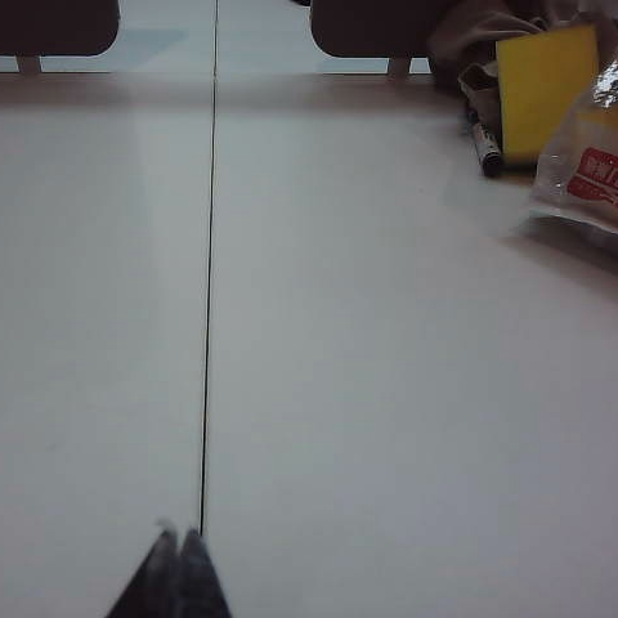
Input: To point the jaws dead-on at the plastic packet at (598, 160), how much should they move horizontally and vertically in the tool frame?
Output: right 213 millimeters / down 24 millimeters
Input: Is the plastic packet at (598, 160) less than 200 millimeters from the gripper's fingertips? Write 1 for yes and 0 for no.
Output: 0
